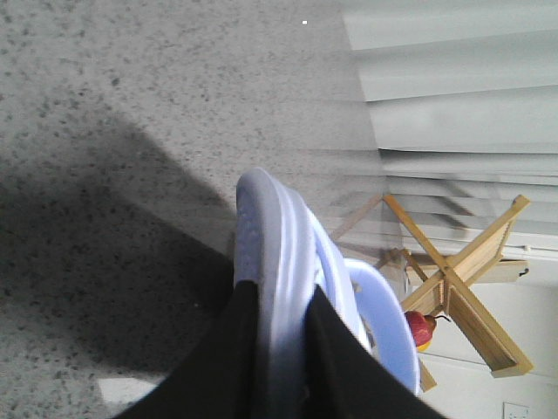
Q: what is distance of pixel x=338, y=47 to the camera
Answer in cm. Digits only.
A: 51
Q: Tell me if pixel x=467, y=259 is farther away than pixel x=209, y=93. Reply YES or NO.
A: YES.
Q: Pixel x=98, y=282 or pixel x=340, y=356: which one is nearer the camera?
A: pixel x=340, y=356
